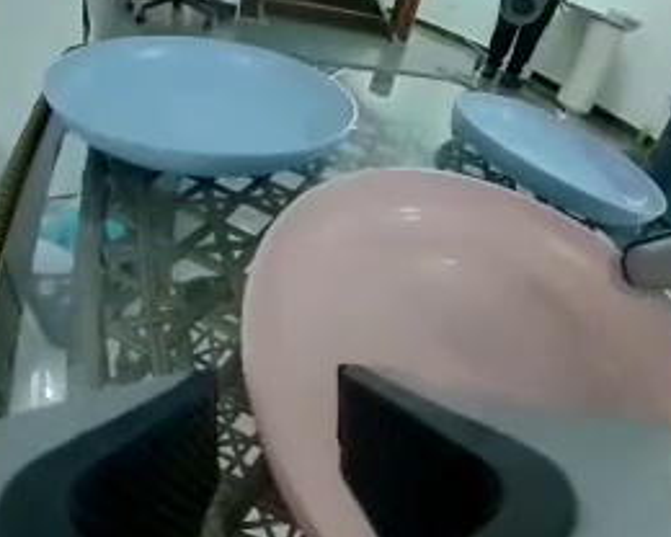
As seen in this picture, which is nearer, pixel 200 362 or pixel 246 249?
pixel 200 362

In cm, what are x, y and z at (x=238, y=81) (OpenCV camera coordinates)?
(-9.2, -18.1, 33.9)

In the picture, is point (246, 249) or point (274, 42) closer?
point (246, 249)

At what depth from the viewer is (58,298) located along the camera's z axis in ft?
0.524

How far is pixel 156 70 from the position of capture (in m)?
0.304

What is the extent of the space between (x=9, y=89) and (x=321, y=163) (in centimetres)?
66.0

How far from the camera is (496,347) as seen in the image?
0.169 metres

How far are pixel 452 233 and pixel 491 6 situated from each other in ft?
14.515

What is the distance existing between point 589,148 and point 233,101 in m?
0.444

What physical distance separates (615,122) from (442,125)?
3.336m

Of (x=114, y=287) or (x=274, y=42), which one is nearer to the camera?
(x=114, y=287)

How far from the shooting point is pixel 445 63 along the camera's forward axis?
2706mm

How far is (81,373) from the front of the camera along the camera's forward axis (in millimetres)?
143

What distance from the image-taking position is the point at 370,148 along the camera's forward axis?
347 mm

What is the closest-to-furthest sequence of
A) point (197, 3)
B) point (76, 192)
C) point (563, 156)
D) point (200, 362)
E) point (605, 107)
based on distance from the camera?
point (200, 362) < point (76, 192) < point (563, 156) < point (197, 3) < point (605, 107)

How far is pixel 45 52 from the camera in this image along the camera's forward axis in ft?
1.661

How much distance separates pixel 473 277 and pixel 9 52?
0.781 meters

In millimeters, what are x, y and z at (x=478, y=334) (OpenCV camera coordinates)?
(61, 29, 169)

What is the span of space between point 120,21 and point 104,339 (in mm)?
2220

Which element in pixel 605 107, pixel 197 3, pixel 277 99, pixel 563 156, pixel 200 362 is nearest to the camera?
pixel 200 362

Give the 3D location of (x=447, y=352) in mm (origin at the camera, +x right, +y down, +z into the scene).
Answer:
(46, 35, 161)

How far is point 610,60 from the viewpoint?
2.361m

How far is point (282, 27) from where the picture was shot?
2.261 metres
